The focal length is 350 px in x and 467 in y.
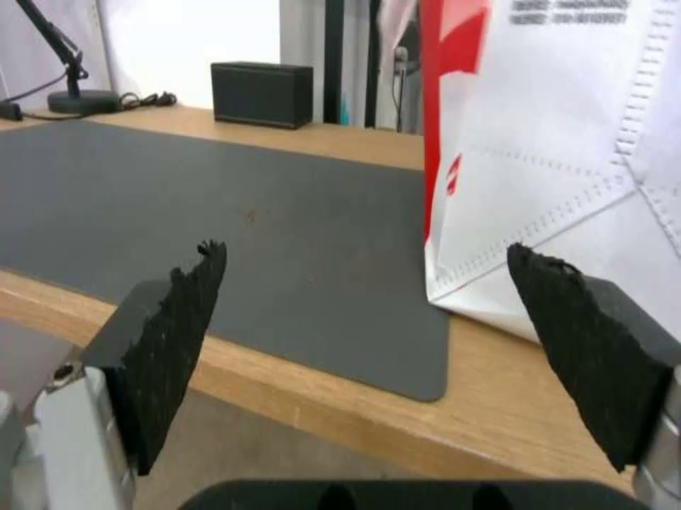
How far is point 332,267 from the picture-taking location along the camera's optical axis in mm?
304

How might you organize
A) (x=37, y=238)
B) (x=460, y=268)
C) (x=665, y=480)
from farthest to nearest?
(x=37, y=238), (x=460, y=268), (x=665, y=480)

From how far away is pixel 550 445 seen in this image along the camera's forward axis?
175mm

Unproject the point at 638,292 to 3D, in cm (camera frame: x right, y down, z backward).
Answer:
(16.0, 1.3, -18.3)

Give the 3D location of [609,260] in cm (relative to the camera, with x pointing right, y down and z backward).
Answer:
(14.7, 0.0, -18.7)

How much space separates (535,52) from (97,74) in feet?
3.79

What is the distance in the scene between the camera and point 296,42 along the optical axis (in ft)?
2.93

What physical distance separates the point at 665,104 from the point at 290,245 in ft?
0.89

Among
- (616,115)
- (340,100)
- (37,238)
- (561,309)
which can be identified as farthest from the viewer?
(340,100)

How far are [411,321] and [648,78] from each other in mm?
162

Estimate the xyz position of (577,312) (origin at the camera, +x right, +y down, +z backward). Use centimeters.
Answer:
(6.4, 1.1, -9.3)

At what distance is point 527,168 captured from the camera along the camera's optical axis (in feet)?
0.66

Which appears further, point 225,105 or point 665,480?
point 225,105

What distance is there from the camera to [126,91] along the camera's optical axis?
991mm

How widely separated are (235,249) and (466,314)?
8.12 inches

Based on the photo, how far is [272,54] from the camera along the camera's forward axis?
2.726 feet

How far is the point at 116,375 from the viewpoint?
70 millimetres

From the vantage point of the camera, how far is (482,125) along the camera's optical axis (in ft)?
0.70

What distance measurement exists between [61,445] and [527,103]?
0.23m

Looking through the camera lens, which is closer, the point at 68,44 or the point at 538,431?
the point at 538,431

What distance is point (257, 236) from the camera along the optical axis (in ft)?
1.13

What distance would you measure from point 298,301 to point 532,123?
179mm

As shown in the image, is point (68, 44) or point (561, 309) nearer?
point (561, 309)
